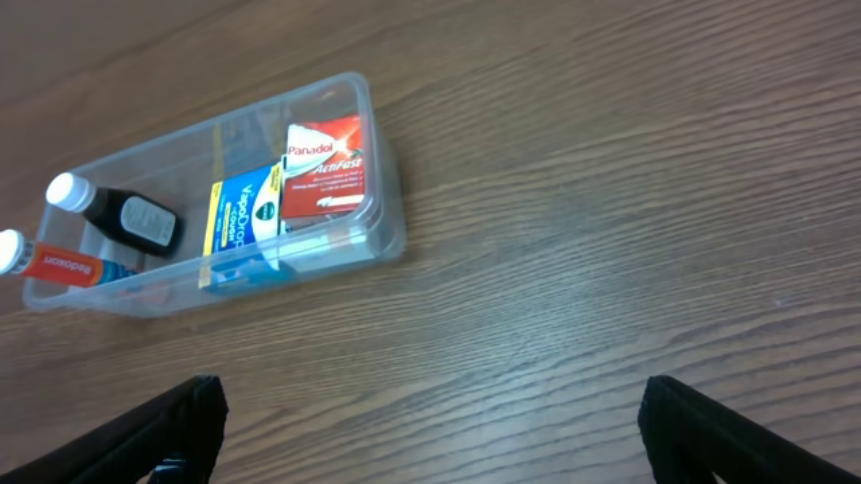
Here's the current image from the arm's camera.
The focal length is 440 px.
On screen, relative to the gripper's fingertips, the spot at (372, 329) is higher.
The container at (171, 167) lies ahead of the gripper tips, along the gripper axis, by 13.0 in.
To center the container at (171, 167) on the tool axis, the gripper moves 9.6 in left and 1.4 in down.
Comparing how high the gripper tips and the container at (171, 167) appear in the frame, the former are lower.
